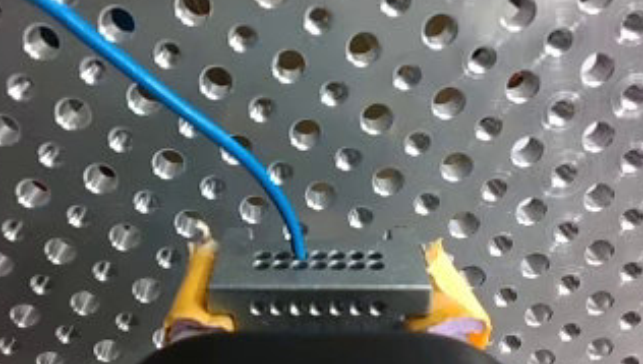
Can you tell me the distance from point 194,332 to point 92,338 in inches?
4.03

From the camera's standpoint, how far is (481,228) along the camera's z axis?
0.189 metres

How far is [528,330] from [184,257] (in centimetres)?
11.6

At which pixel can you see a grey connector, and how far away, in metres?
(320,269), 0.117 metres

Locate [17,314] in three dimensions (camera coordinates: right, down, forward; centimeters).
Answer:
(-9.7, 4.2, 19.5)

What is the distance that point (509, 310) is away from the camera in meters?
0.203

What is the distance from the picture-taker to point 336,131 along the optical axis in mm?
171

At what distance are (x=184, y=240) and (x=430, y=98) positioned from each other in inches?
3.29

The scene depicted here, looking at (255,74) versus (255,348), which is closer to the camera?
(255,348)

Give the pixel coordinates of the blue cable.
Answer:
[127, 62]

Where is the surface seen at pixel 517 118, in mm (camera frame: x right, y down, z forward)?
(55, -18, 173)

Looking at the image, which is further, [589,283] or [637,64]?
[589,283]

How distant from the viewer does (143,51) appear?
6.23 inches

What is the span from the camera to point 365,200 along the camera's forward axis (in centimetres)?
18.2

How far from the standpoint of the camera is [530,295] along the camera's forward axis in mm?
201

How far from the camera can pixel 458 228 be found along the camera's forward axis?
0.626ft

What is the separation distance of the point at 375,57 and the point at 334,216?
49 mm

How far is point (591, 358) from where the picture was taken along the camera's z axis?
8.46 inches

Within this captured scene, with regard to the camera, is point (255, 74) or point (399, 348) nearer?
point (399, 348)
